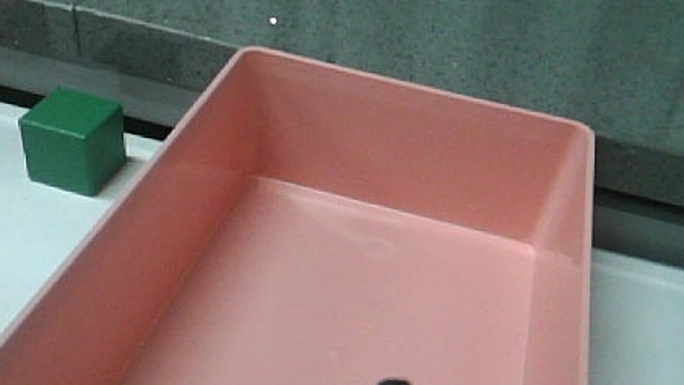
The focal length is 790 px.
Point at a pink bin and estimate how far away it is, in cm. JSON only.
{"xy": [332, 229], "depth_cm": 54.5}
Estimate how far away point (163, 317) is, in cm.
46.3
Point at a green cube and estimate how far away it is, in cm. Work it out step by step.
Location: (72, 134)
Endpoints: (59, 187), (84, 93)
Size in pixels = sqrt((84 - 59)**2 + (187 - 93)**2) = 97 px
True size ~ 6.7 cm
Depth = focal length * true size / size in pixels = 790 * 6.7 / 97 = 54.6 cm
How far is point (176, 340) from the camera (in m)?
0.45
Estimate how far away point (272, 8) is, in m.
0.59
